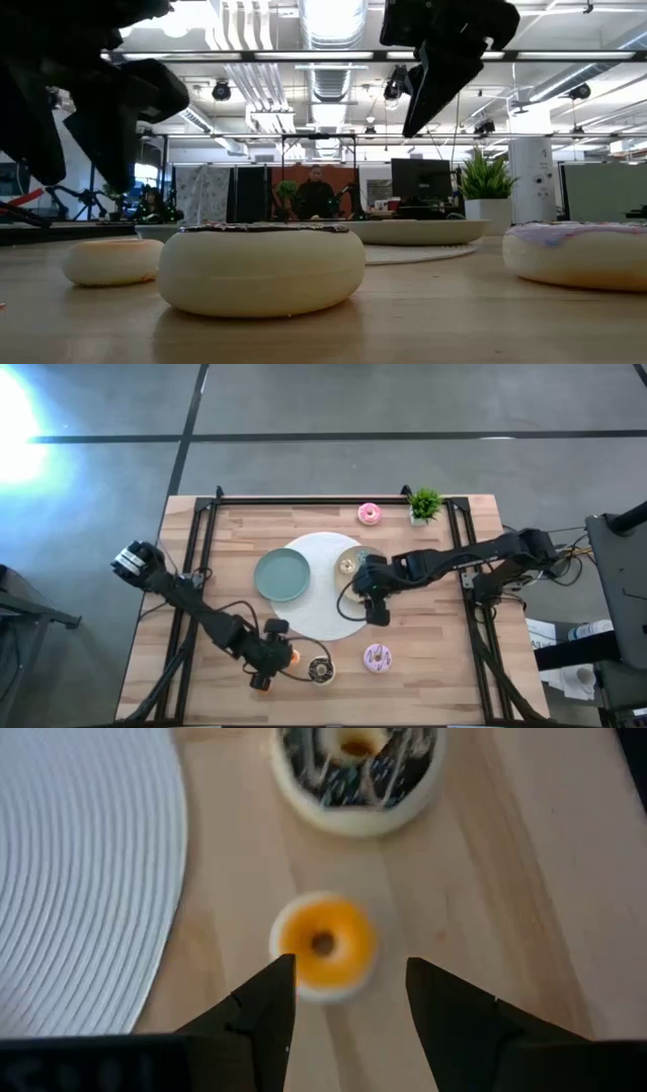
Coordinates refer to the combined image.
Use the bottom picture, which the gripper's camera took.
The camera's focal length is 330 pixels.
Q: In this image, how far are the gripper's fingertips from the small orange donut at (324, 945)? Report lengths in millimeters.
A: 42
